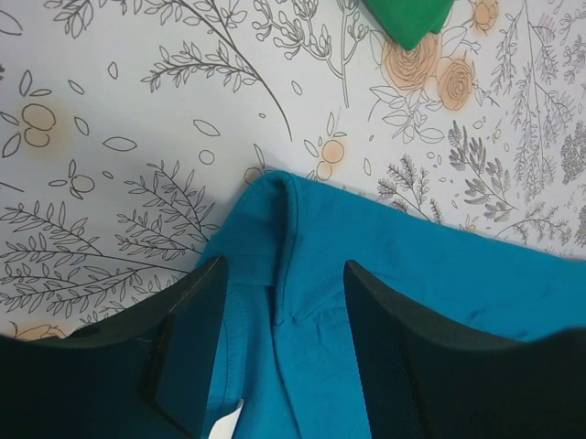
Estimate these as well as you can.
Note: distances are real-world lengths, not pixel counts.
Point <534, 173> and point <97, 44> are 29 cm apart.
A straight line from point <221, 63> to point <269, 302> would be 11 cm long.
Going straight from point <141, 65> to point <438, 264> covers 20 cm.
